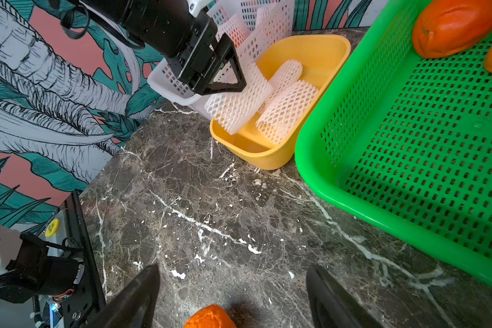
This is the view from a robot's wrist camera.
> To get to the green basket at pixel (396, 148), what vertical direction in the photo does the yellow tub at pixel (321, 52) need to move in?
down
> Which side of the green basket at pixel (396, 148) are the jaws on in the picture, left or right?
left
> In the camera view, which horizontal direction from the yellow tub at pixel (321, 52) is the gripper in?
left
